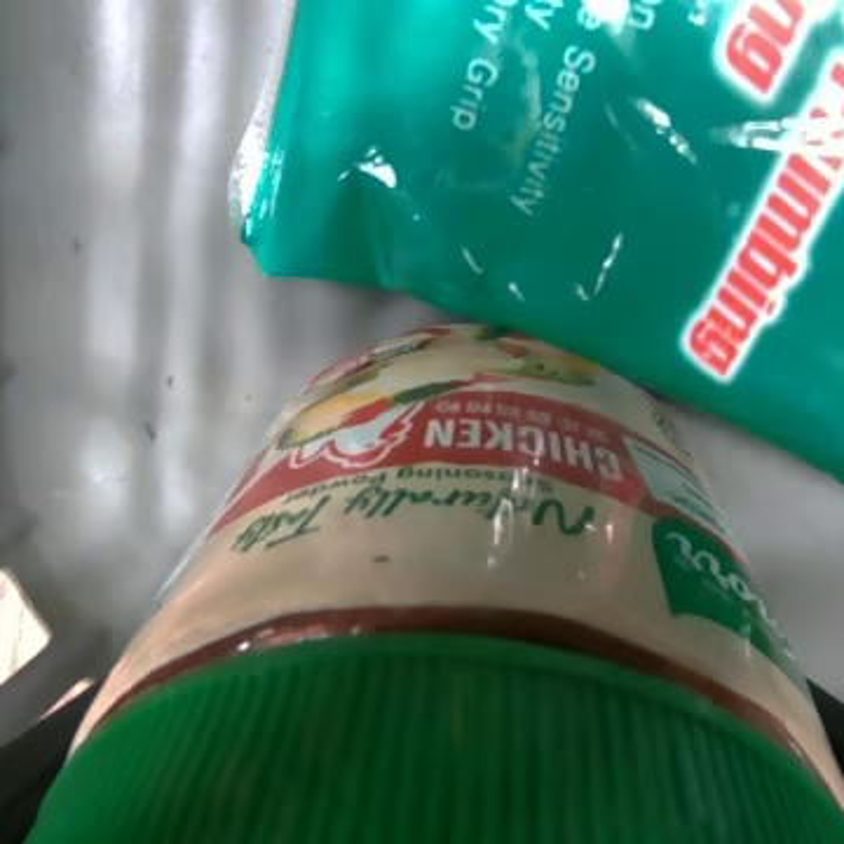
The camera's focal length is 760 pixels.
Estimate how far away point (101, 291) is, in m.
0.121
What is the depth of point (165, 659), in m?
0.060
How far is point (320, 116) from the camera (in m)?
0.097
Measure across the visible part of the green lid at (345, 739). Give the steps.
Actual span ≈ 5.1 cm
Edge pixels: (90, 739), (765, 739)
Apparent span = 765 - 90 = 675 px
